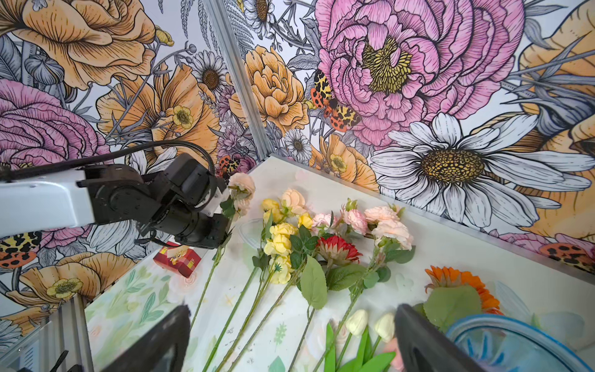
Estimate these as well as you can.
Tell me the gap between the fingertips and the pale peach-pink flower at (241,190).
43.9 centimeters
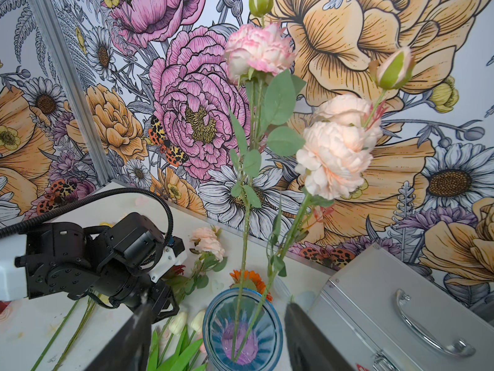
Tell me the gap between the fingertips and the silver case at (408,304).
41.4 centimeters
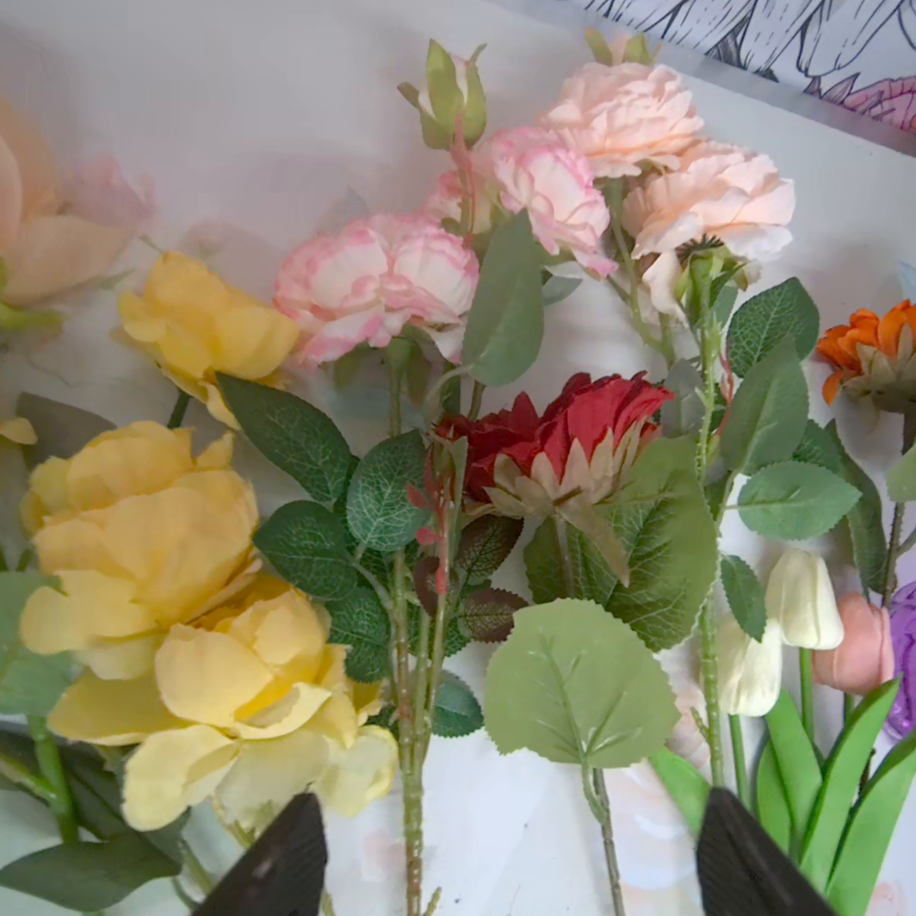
Tell me the gap between the fingertips and the pink tulip bud.
23.2 centimeters
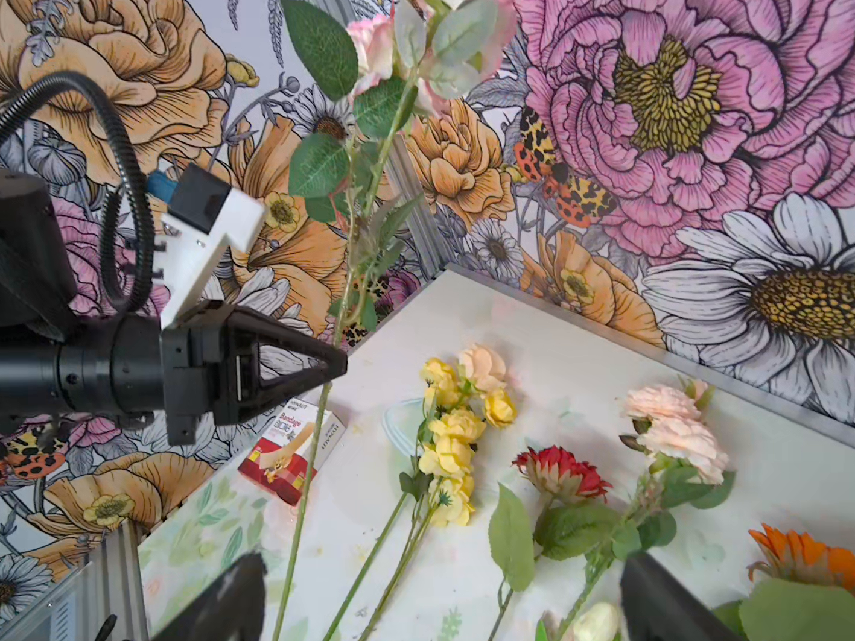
Tell me the gap between the fingertips and the orange flower at (825,573).
36.5 centimeters
